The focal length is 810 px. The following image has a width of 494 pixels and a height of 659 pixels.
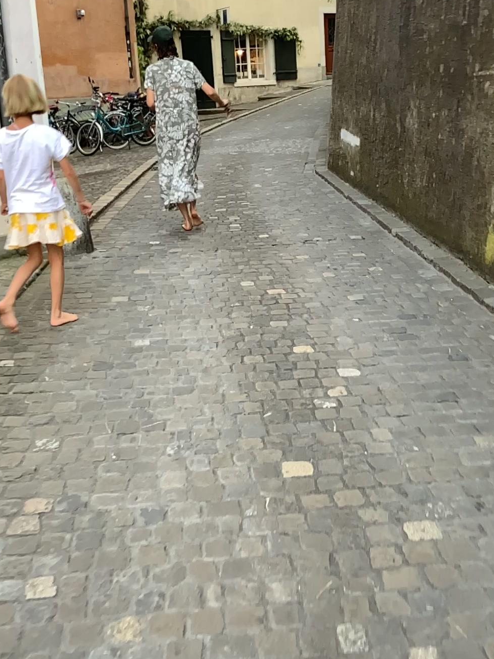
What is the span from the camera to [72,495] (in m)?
2.67

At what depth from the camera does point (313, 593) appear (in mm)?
2186

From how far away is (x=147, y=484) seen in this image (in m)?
2.73

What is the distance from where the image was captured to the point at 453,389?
3399 mm

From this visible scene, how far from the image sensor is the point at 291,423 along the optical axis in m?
3.13

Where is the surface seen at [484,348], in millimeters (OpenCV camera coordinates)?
(1125, 88, 3849)

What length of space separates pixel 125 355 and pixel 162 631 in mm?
1914

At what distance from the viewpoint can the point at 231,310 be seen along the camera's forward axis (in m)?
4.43

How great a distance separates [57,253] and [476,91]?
2694mm

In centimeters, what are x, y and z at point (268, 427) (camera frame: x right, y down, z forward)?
(8, 37, 310)

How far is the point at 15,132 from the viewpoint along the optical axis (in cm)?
400

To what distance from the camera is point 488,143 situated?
15.5ft

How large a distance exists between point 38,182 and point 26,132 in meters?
0.25

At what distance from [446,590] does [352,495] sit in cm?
51

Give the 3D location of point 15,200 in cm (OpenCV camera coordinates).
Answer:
(-116, -64, 402)

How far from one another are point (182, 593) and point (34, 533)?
55 centimetres

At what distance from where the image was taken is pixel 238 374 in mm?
3600
